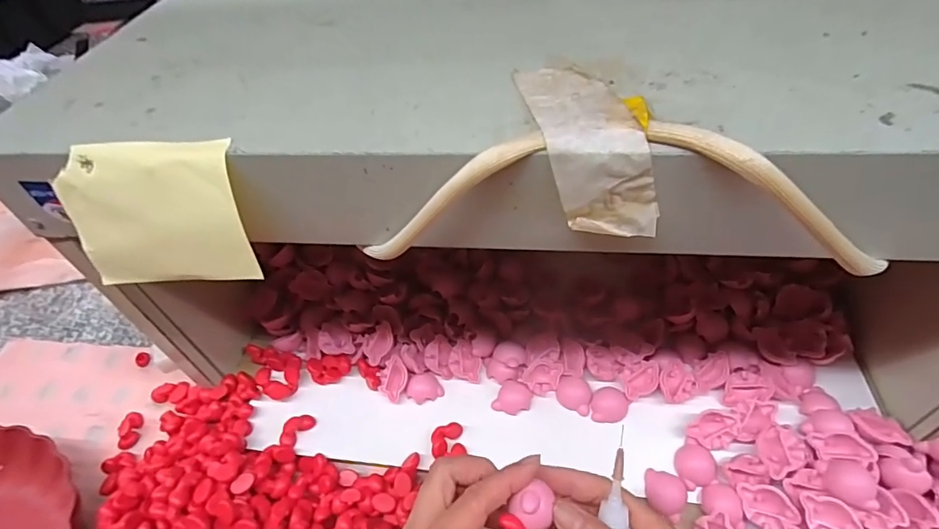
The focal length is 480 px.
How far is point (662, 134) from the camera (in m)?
0.203
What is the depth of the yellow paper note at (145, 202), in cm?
24.4
